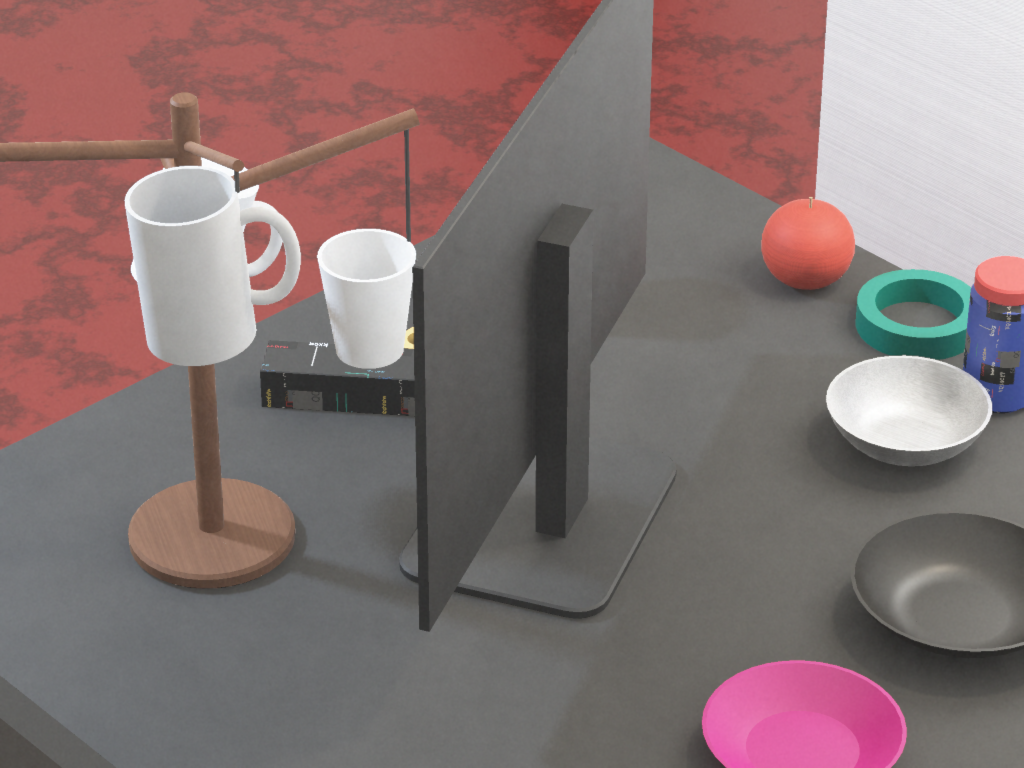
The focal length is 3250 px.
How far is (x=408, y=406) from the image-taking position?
268.5cm

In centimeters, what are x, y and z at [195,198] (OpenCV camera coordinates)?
(-21.6, -12.7, 221.8)

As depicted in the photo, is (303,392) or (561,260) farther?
(303,392)

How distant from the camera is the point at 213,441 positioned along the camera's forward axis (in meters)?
2.490

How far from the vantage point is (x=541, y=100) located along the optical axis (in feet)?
7.673

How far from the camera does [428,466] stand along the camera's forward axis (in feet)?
7.391

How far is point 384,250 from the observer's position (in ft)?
8.099

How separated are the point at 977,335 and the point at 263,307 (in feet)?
5.473

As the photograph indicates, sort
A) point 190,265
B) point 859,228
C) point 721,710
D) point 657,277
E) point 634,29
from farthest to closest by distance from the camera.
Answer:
point 859,228 → point 657,277 → point 634,29 → point 721,710 → point 190,265

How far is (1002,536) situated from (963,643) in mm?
113

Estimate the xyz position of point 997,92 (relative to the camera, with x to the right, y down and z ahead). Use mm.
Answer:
(462, -277, 3089)

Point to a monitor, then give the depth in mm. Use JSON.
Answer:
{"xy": [536, 344], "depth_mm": 2450}

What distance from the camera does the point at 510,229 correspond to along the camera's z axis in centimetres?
232.7

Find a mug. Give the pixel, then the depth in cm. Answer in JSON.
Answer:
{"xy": [199, 264], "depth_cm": 216.5}

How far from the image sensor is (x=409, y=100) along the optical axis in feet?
15.117

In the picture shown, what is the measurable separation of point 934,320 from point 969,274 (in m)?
0.421

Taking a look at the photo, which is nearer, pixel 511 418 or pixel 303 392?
pixel 511 418

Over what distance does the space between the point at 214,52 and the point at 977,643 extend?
250.1 cm

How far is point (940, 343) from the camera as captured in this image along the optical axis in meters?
2.750
